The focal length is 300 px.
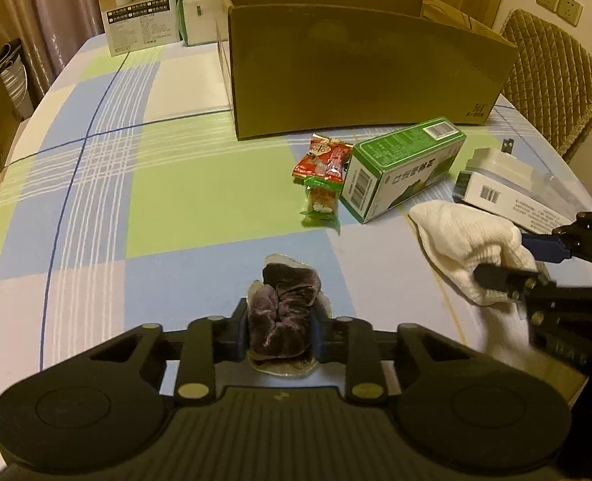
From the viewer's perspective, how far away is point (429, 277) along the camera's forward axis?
0.20 meters

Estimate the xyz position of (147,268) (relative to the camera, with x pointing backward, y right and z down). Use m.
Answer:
(-0.187, -0.102, 0.020)

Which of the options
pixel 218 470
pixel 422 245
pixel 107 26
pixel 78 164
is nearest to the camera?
pixel 218 470

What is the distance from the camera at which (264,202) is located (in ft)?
0.74

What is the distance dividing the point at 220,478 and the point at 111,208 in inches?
9.22

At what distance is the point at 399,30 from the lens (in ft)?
0.64

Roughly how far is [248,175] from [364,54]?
0.15m

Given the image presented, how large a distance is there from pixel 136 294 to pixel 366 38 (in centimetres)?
26.2

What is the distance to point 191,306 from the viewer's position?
17.6 cm

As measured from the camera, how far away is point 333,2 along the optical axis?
1.072 feet

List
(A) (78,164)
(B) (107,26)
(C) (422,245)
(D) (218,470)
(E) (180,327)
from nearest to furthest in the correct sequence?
(D) (218,470) → (E) (180,327) → (C) (422,245) → (A) (78,164) → (B) (107,26)

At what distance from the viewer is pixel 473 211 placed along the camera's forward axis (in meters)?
0.18

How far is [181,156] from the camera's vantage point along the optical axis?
24.9 cm

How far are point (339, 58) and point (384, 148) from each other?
0.314 ft

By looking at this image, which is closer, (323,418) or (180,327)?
(323,418)

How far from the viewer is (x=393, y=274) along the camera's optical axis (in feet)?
0.66

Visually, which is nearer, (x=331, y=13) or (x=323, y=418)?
(x=323, y=418)

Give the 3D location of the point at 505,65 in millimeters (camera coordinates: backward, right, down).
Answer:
(-242, 254, -205)

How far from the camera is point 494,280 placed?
0.15 metres

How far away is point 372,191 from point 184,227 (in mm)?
136

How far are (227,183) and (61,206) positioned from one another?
159mm

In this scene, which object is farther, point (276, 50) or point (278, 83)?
point (278, 83)

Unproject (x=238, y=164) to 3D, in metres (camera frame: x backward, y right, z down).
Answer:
(-0.248, -0.049, -0.066)
